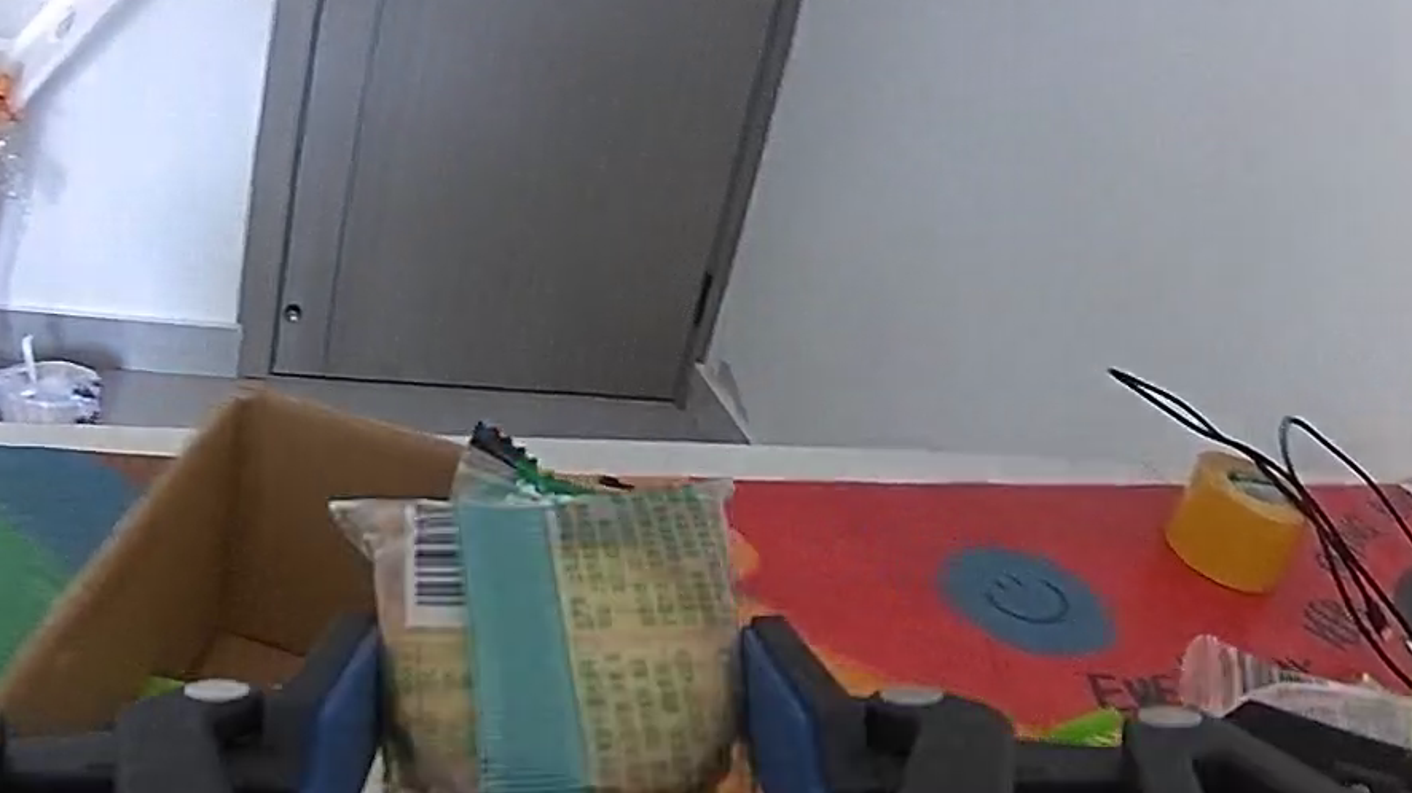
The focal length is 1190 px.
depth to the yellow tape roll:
59.7 centimeters.
